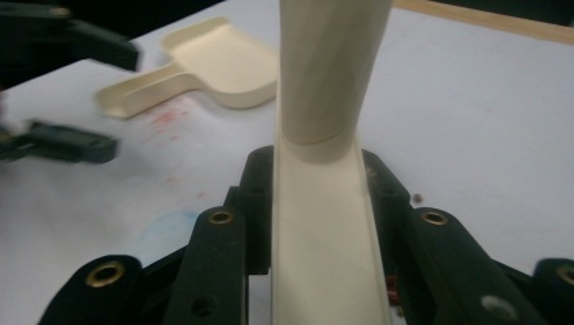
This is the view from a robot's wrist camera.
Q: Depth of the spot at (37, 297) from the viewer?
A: 6.3 inches.
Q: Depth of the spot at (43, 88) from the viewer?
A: 12.2 inches.
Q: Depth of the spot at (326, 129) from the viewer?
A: 3.5 inches.
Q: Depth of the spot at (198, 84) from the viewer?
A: 10.9 inches.
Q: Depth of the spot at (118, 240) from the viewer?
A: 7.1 inches.
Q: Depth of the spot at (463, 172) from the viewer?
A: 7.7 inches.
